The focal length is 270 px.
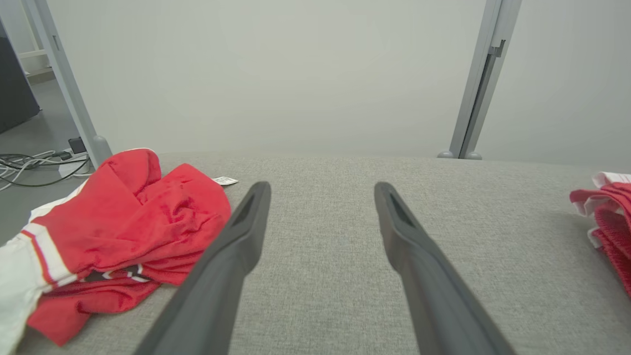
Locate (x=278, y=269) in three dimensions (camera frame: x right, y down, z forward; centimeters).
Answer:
(-2.9, 7.3, 21.7)

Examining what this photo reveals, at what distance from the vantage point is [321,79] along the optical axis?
0.615 m

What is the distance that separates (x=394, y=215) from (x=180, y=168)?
0.297 meters

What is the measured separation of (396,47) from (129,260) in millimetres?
577

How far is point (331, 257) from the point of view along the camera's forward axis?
0.224m

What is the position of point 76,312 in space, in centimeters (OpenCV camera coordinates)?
(-15.1, 8.5, 17.4)

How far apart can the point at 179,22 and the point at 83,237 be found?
570 millimetres

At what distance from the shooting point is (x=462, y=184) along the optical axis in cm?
31.3

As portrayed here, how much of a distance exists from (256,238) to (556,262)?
9.93 inches

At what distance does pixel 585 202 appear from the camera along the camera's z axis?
0.223m

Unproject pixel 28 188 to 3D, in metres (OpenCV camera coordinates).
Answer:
(-1.089, 0.041, 1.034)

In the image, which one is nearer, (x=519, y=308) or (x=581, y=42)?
(x=519, y=308)

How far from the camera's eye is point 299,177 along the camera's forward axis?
0.343 meters

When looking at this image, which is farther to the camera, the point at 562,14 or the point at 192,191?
the point at 562,14

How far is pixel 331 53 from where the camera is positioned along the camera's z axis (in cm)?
58.2

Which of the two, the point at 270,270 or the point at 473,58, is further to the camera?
the point at 473,58

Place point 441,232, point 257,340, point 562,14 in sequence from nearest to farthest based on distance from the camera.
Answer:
point 257,340 → point 441,232 → point 562,14

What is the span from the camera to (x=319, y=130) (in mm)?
681

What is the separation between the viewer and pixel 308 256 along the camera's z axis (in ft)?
0.743

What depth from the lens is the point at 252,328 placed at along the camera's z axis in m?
0.180

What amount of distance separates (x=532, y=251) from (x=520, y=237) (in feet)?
0.053

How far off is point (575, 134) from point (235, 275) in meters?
0.830

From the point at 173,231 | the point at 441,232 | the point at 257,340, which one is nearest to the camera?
the point at 257,340
